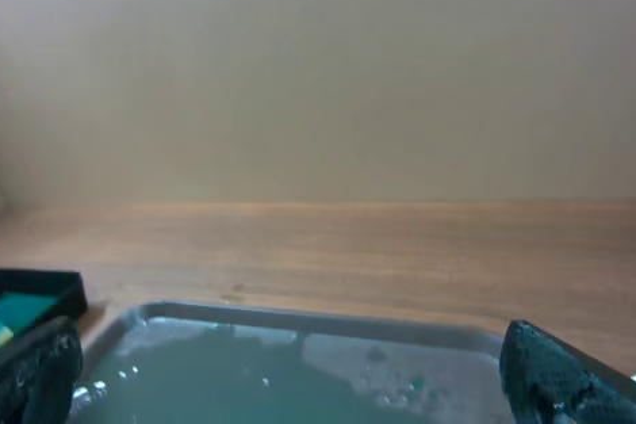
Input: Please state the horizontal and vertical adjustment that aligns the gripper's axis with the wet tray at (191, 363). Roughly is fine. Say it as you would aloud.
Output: left by ten centimetres and down by twenty-six centimetres
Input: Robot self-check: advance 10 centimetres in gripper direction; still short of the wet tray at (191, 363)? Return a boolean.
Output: true
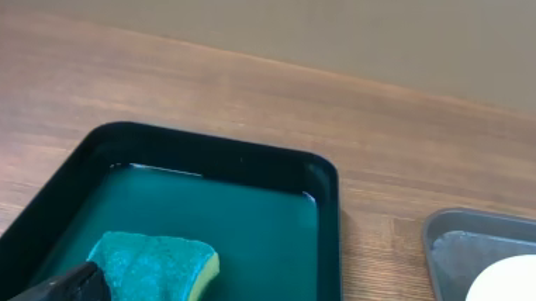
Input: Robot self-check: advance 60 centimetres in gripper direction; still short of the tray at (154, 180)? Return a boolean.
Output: false
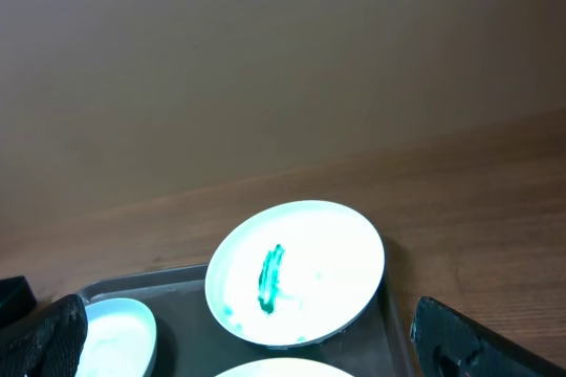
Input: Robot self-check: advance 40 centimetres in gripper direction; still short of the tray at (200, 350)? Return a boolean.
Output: false
